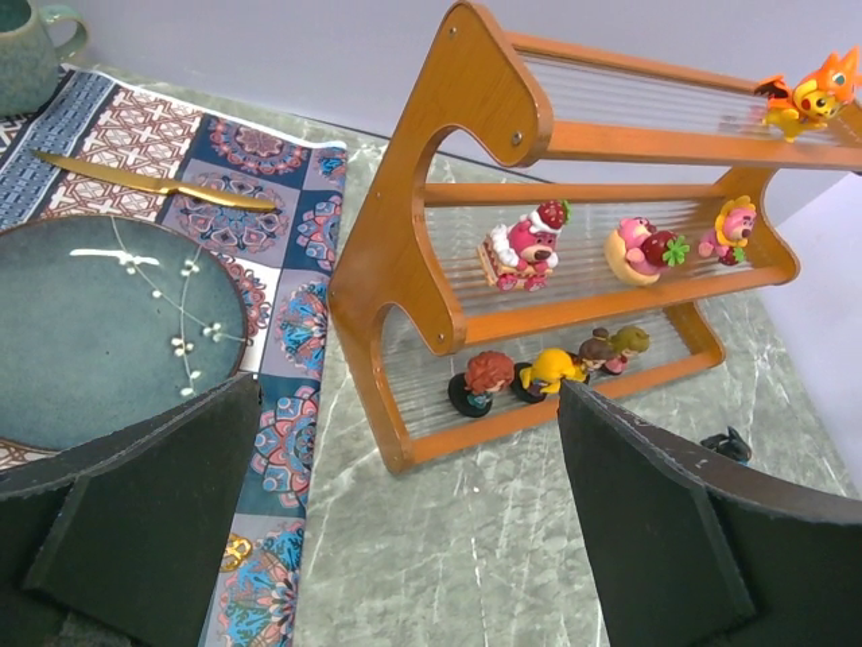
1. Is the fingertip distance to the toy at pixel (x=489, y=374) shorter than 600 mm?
yes
